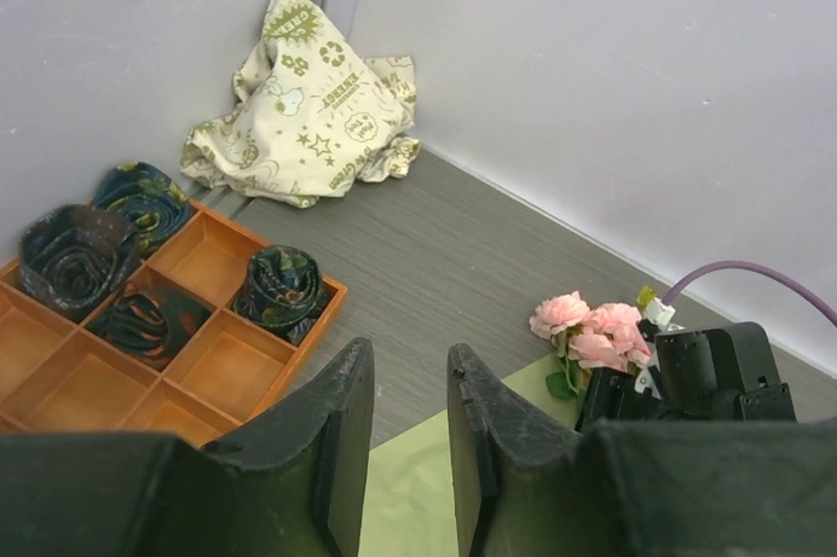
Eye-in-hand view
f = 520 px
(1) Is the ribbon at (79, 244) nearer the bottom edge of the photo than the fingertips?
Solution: no
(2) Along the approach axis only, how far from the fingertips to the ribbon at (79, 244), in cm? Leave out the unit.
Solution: 25.6
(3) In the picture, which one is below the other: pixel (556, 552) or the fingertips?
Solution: pixel (556, 552)
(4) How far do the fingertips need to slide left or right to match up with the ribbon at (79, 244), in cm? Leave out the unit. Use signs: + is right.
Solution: -30.5
